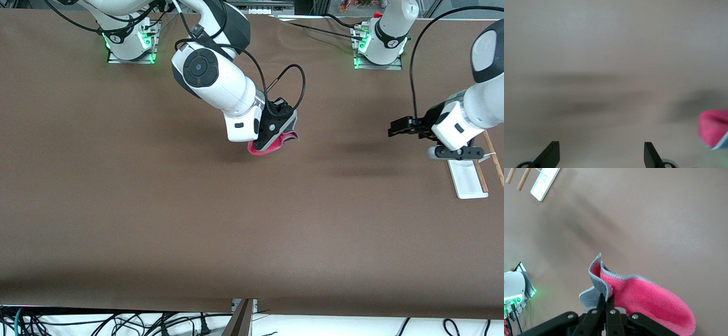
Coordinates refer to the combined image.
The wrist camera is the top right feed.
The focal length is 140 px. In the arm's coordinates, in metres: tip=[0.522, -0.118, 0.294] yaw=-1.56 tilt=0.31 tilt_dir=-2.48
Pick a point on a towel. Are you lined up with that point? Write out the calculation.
Towel: pixel (714, 131)
Going straight down, the gripper lands at: (589, 80)
Offset right in the picture ≈ 0.311 m
Offset up in the picture ≈ -0.119 m
Picture right, in the arm's axes = (cos(yaw), sin(yaw)) = (cos(-1.56), sin(-1.56)) = (0.011, -1.000)
Picture up, in the arm's axes = (-sin(yaw), cos(yaw)) = (1.000, 0.011)
Move = offset right × picture right + offset up × picture up = 0.311 × (0.011, -1.000) + (-0.119) × (1.000, 0.011) = (-0.116, -0.312) m
Target = tip + move = (0.522, -0.118) + (-0.116, -0.312) = (0.406, -0.430) m
Distance to move = √((-0.116)² + (-0.312)²) = 0.333 m
Lined up (within 0.02 m)? 0.333 ≥ 0.02, so no
